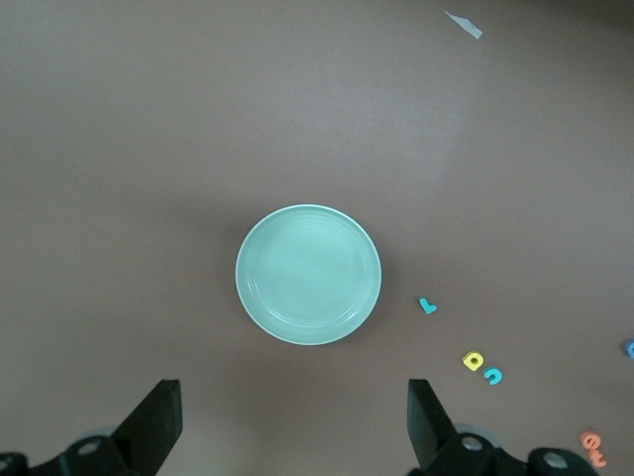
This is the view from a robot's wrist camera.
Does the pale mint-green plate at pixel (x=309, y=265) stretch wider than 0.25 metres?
no
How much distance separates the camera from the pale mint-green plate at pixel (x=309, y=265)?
About 0.541 metres from the camera.
